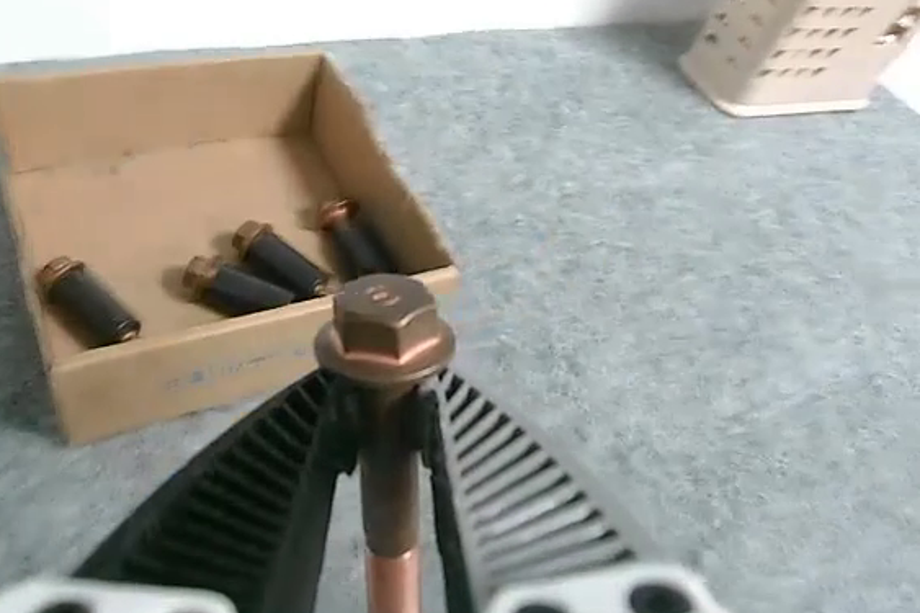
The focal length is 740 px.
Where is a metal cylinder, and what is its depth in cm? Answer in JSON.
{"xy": [100, 317], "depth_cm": 28.8}
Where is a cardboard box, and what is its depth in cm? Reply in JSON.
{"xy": [138, 165], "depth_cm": 36.6}
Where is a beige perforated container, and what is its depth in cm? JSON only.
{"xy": [816, 13], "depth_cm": 46.7}
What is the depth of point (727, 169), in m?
0.481
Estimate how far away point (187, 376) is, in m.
0.267
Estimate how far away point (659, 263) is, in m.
0.405
